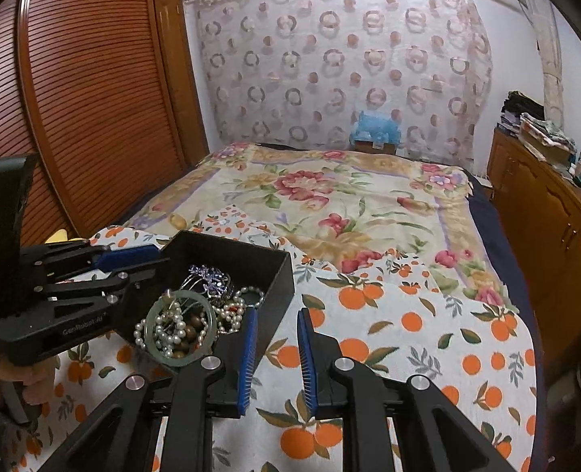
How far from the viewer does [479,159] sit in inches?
59.28

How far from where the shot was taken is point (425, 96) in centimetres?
143.4

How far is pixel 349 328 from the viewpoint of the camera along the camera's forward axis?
20.7 centimetres

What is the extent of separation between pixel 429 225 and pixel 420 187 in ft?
0.96

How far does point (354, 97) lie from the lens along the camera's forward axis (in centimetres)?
165.5

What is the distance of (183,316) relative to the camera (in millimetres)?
206

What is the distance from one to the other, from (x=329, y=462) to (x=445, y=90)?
80.94 inches

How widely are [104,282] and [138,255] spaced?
0.07 metres

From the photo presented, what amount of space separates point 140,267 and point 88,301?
5.4 cm

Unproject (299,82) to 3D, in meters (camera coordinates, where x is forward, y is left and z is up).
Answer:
(1.682, -0.086, 1.209)

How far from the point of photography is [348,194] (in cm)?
95.0

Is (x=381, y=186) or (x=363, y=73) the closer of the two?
(x=381, y=186)

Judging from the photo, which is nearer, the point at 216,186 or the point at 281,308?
the point at 281,308

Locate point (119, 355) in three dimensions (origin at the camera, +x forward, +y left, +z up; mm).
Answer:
(191, 178, -122)

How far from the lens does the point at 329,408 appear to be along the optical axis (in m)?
0.06

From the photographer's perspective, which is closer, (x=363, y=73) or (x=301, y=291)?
(x=301, y=291)

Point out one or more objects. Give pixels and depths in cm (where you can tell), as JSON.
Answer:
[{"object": "orange-print cloth", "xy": [399, 345], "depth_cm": 18.7}, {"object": "pale green bangle", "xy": [150, 324]}, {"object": "black open box", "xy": [278, 283], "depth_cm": 19.1}]

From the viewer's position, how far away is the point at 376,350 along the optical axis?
18.7 centimetres
